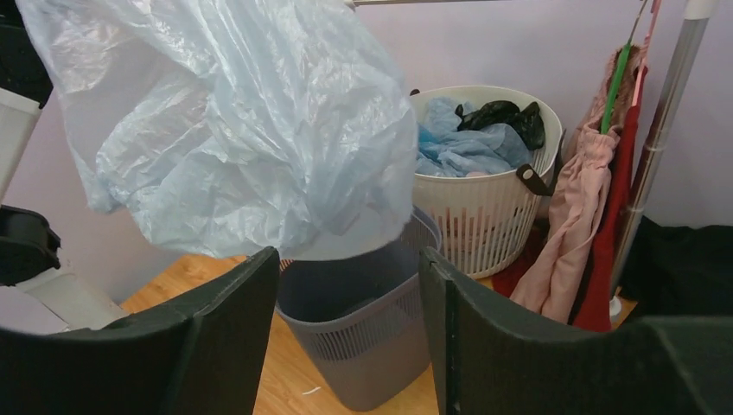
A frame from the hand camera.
Relative to the gripper, the pink garment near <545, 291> is on the right.
Only counting the approach direction, the pink garment is forward of the fingertip plane by 0.138 m.
To line the gripper up with the bag near <240, 123>, it needs to move 0.073 m left.
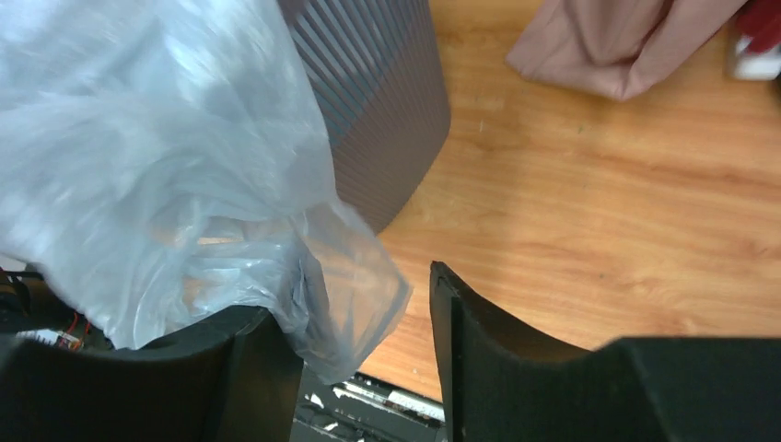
Relative to the gripper, the trash bag near <177, 218> is on the left.
Only counting the approach direction, the pink garment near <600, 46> is forward of the fingertip plane by 0.234 m.
To line the gripper up with the pink garment, it needs to move 0.180 m right.
